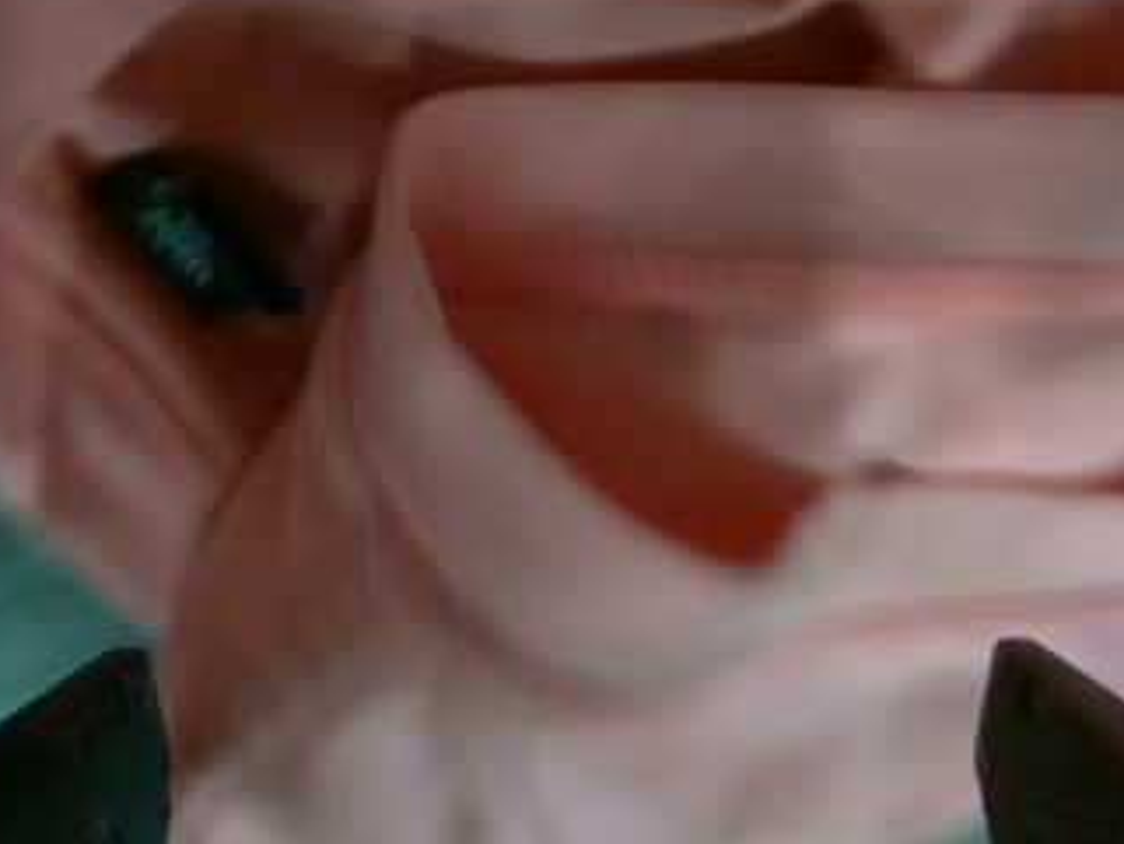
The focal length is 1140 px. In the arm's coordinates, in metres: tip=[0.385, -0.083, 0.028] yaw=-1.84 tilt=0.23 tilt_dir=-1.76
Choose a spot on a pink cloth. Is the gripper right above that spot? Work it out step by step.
Pink cloth: pixel (954, 85)
Spot straight below the gripper: (571, 705)
Error right in the image ≈ 0.039 m
Error up in the image ≈ 0.046 m
Image right, in the arm's axes = (cos(yaw), sin(yaw)) = (cos(-1.84), sin(-1.84)) = (-0.266, -0.964)
Image up, in the arm's axes = (-sin(yaw), cos(yaw)) = (0.964, -0.266)
Move = error right × image right + error up × image up = 0.039 × (-0.266, -0.964) + 0.046 × (0.964, -0.266) = (0.034, -0.050) m
Goal = tip + move = (0.385, -0.083) + (0.034, -0.050) = (0.419, -0.133) m
Length of the move = √(0.034² + (-0.050)²) = 0.060 m
Lined up (within 0.02 m)? 0.060 ≥ 0.02, so no
